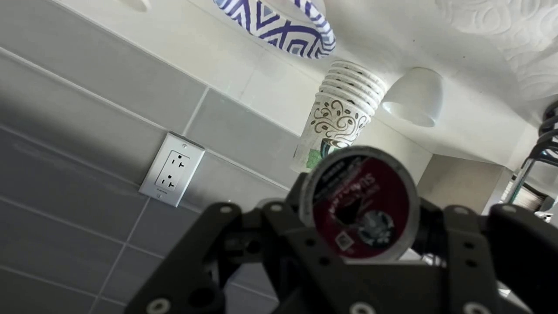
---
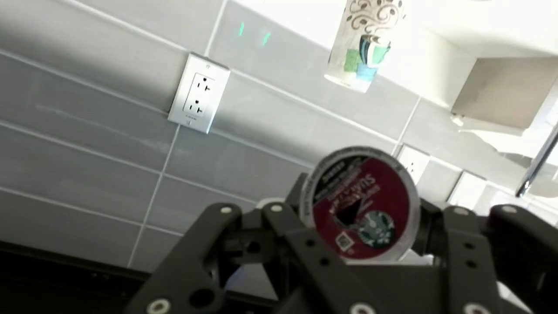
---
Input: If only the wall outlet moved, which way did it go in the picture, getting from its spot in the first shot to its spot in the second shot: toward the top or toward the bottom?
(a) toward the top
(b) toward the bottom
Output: (a)
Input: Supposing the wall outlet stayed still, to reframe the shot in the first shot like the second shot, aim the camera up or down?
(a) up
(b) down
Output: (b)
